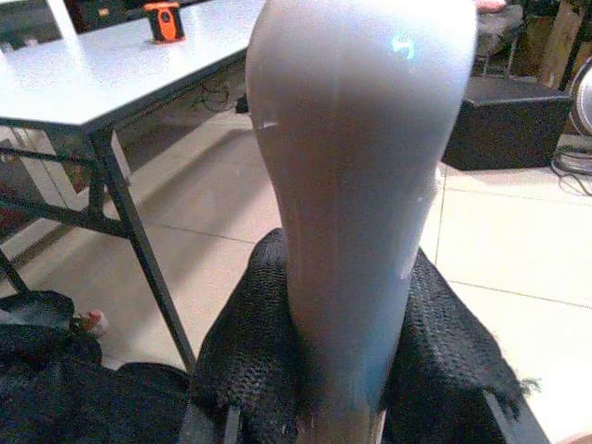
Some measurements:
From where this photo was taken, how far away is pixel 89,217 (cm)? Approx. 66.5 cm.
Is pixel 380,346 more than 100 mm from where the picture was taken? No.
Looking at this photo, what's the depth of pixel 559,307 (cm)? Approx. 96.2 cm.
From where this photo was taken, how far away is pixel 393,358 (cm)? Approx. 6.5 cm.
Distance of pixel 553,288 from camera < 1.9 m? Yes.
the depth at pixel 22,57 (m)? Approx. 0.944 m.
